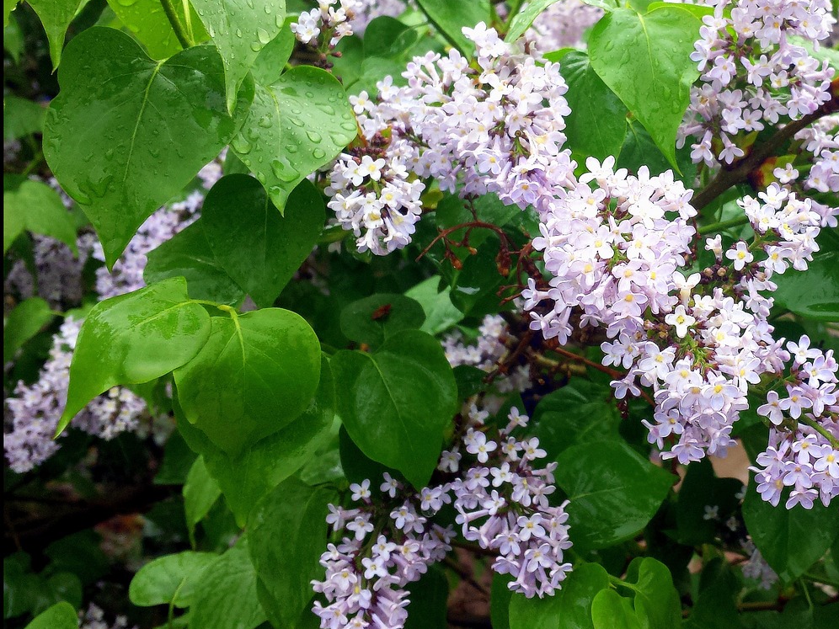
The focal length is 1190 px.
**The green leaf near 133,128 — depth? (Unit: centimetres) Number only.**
48

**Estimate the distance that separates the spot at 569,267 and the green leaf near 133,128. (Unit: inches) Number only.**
7

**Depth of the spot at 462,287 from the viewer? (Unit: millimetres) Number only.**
583

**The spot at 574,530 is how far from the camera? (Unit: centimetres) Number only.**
56

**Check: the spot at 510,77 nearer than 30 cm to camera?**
no

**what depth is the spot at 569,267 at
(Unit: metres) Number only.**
0.47

